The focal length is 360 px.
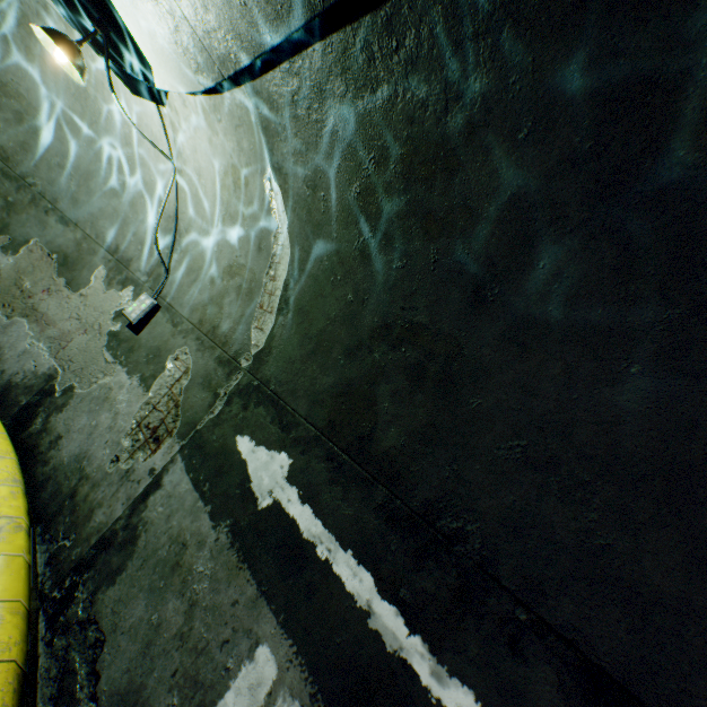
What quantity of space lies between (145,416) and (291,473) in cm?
239

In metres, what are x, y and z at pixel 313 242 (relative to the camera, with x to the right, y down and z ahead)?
(-0.32, -0.88, 2.87)

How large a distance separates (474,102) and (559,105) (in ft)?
1.21

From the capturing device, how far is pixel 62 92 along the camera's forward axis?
467 centimetres

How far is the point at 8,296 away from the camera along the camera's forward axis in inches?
201

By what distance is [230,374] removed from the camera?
3.56 metres

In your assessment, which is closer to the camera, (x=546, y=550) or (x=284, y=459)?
(x=546, y=550)

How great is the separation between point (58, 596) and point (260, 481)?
2.07 metres

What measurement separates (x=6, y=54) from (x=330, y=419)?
6252mm

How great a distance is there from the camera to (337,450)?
2336 millimetres

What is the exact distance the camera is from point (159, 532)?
283 cm

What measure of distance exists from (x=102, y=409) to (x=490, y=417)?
4503mm

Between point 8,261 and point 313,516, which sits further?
point 8,261

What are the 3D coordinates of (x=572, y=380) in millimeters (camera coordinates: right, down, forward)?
(891, 109, 1467)

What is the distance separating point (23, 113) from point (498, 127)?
6.48m

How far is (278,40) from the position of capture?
81.7 inches

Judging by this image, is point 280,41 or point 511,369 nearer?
point 511,369

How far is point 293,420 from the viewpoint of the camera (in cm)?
272

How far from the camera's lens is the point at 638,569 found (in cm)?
124

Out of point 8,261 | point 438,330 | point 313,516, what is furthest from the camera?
point 8,261

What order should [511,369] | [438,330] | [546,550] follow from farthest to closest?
[438,330] > [511,369] > [546,550]

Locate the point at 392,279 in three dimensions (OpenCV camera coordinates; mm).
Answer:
(241, -456, 2231)

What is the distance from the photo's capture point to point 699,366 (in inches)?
46.2
